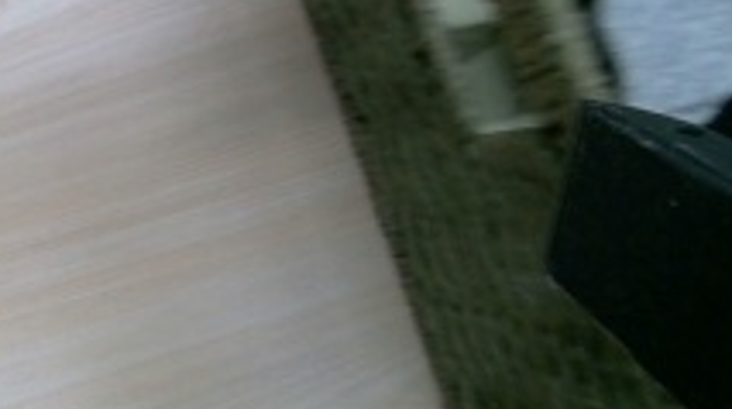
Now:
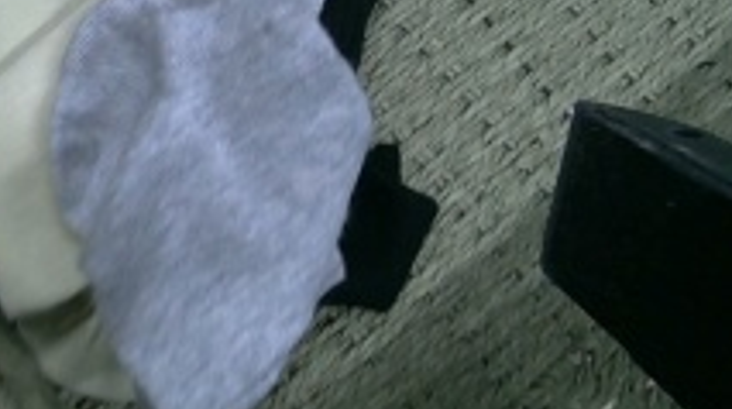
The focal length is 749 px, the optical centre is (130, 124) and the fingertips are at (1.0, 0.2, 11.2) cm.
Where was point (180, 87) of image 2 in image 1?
out of view
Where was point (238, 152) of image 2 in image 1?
out of view
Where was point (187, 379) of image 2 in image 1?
[655, 65]
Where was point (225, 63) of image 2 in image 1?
out of view
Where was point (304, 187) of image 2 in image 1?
out of view
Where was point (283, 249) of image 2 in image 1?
out of view
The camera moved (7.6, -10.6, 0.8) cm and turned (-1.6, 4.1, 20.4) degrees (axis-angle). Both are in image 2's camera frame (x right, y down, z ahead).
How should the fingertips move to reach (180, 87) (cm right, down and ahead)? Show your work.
Same point in image 1: out of view, so can't triangulate
Estimated depth ≈ 16.7 cm
Right of the camera = (x - centre x) * depth / focal length = (180 - 130) * 16.7 / 749 = 1.1 cm
Down from the camera = (y - centre y) * depth / focal length = (87 - 124) * 16.7 / 749 = -0.8 cm
From the fingertips = (right, down, depth) - fingertips = (1.1, -0.8, 16.7) - (1.0, 0.2, 11.2) = (0.1, -1.0, 5.5) cm
Is that point where the fingertips would close? no
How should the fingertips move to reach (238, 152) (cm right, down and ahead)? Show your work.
Same point in image 1: out of view, so can't triangulate
Estimated depth ≈ 16.2 cm
Right of the camera = (x - centre x) * depth / focal length = (238 - 130) * 16.2 / 749 = 2.3 cm
Down from the camera = (y - centre y) * depth / focal length = (152 - 124) * 16.2 / 749 = 0.6 cm
From the fingertips = (right, down, depth) - fingertips = (2.3, 0.6, 16.2) - (1.0, 0.2, 11.2) = (1.3, 0.4, 5.0) cm
Is that point where the fingertips would close? no
